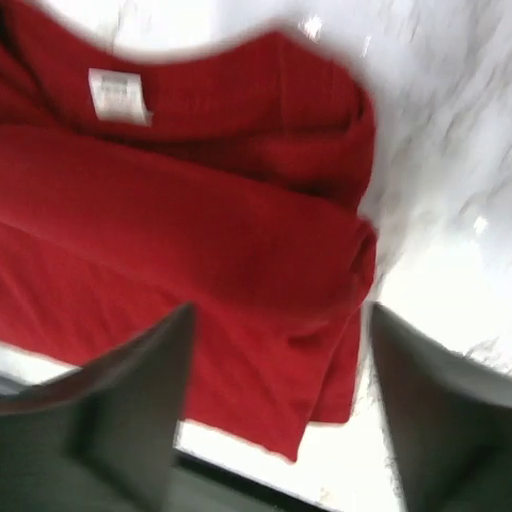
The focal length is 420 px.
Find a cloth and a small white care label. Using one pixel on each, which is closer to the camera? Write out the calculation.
Cloth: at (92, 224), depth ≈ 16.7 cm
Small white care label: at (115, 91), depth ≈ 18.8 cm
Compare the depths: 16.7 < 18.8
Closer to the camera: cloth
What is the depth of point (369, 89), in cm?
16.2
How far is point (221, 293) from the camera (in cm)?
15.6
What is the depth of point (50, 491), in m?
0.061
